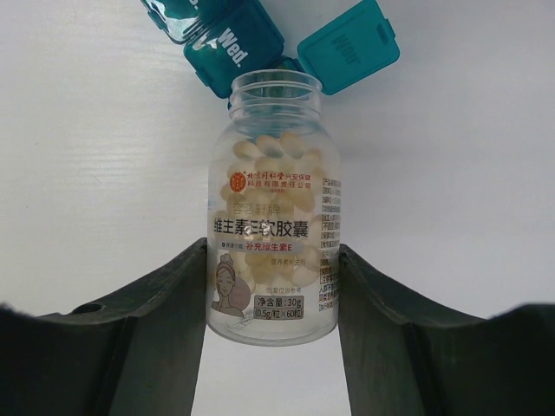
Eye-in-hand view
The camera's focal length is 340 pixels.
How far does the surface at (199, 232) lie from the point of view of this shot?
It's roughly 21.6 centimeters from the lens.

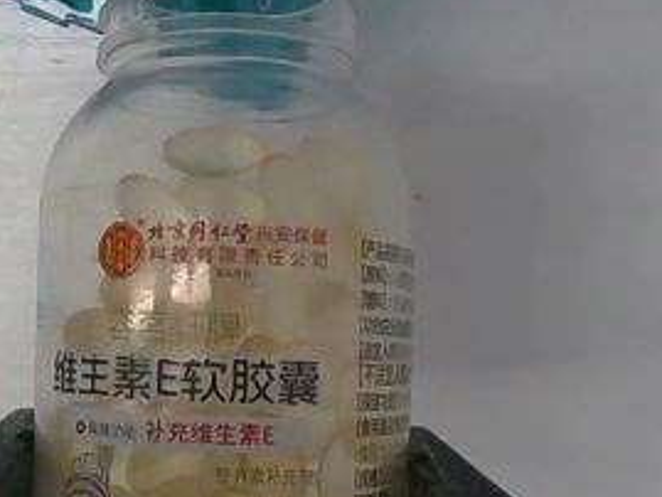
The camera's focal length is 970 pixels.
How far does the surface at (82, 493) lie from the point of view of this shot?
It's roughly 10.8 centimeters from the lens.

